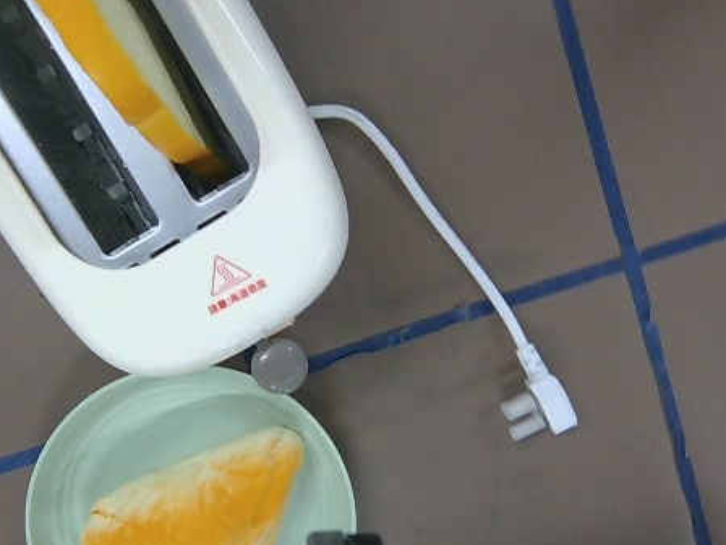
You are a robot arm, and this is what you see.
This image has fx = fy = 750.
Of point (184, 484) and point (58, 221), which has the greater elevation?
Point (58, 221)

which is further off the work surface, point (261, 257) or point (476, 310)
Point (261, 257)

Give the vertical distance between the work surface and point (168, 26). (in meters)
0.155 m

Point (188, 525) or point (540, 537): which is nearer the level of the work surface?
Point (540, 537)

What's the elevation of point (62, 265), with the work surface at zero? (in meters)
0.158 m

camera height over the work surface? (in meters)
0.454 m

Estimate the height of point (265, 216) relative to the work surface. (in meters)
0.158 m

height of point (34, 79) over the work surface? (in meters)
0.124 m

